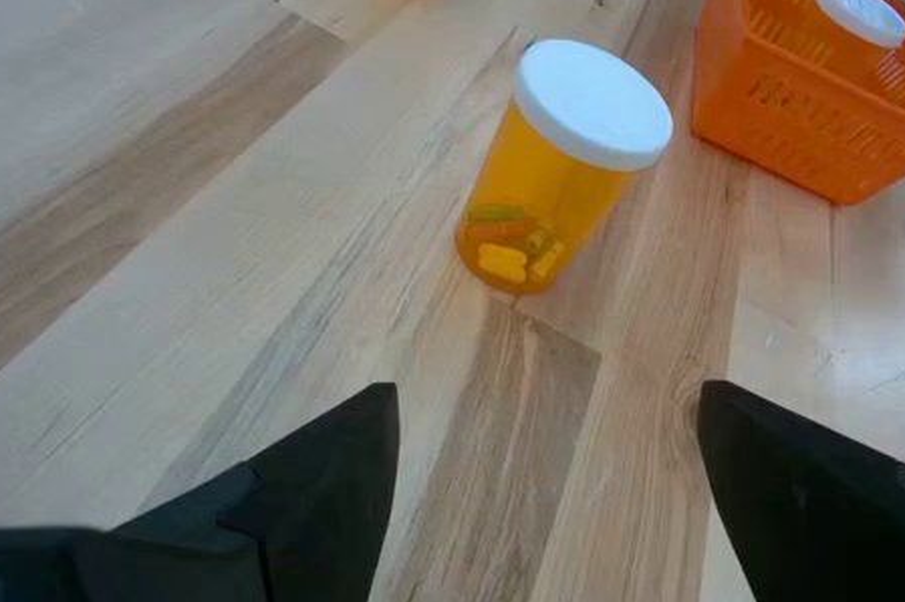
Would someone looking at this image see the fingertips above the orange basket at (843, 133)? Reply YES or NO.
NO.
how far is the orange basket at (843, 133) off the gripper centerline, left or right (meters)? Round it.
About 0.14 meters to the right.
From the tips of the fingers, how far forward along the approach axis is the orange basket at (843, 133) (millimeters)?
Close to 193 millimeters.
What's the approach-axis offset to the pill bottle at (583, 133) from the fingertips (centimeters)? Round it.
Still 7 centimeters.
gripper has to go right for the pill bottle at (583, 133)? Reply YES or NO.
YES
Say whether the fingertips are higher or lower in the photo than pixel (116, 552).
In the photo, the fingertips appear higher than pixel (116, 552).
